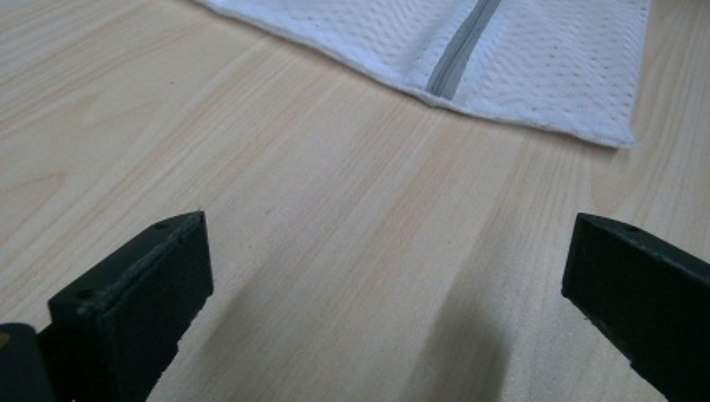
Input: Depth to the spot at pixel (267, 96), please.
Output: The camera is 5.9 inches from the spot at pixel (267, 96).
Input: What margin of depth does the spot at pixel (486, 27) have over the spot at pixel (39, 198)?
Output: About 2.7 inches further away.
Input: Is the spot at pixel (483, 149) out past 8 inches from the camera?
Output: No.
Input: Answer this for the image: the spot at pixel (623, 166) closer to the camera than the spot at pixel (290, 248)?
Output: No.
